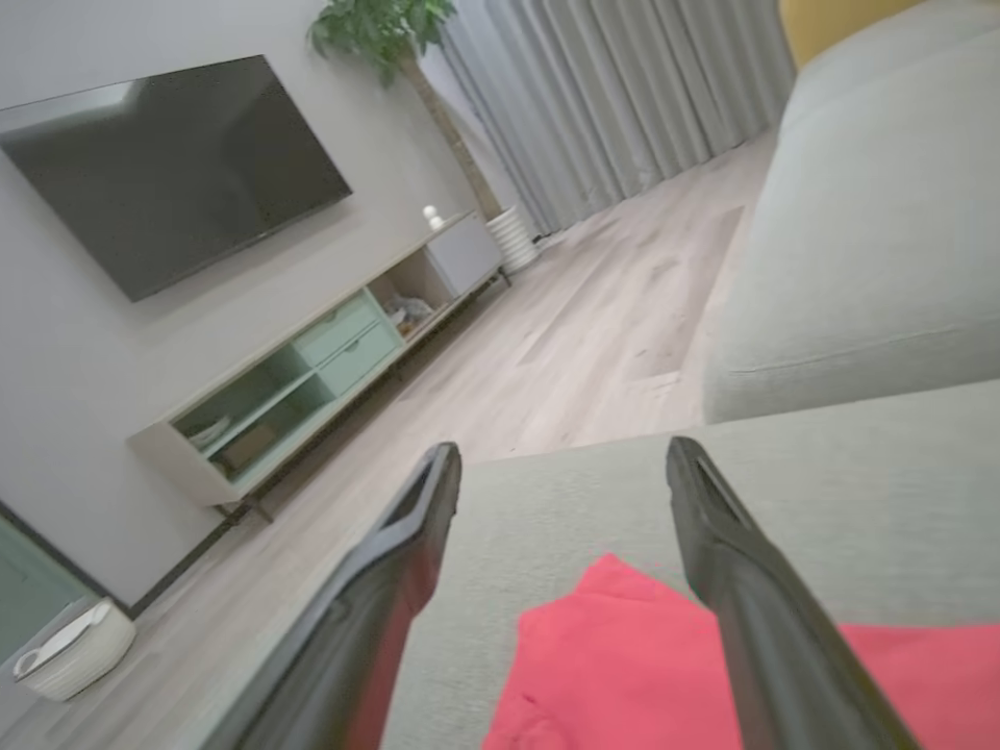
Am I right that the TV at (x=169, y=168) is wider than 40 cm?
Yes.

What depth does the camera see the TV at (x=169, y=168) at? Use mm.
1927 mm.

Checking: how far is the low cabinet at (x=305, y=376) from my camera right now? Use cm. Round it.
203 cm.

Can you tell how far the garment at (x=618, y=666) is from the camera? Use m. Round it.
0.20 m.

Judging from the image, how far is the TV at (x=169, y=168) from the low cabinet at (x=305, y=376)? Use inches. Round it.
37 in.

